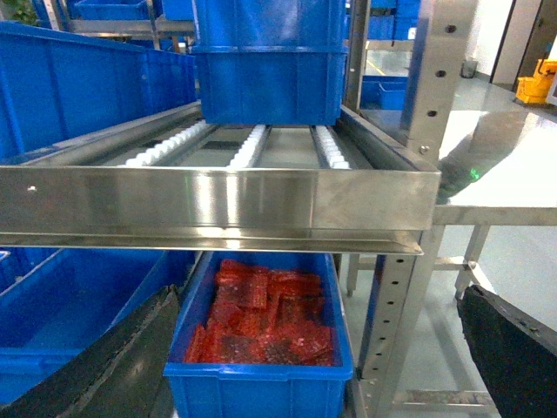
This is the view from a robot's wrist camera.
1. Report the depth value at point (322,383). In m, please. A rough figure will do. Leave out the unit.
0.62
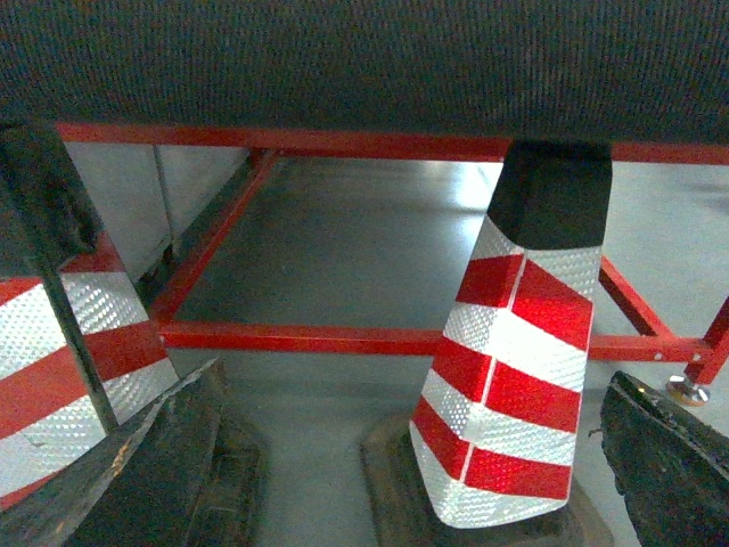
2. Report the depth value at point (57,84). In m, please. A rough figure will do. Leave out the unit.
0.12
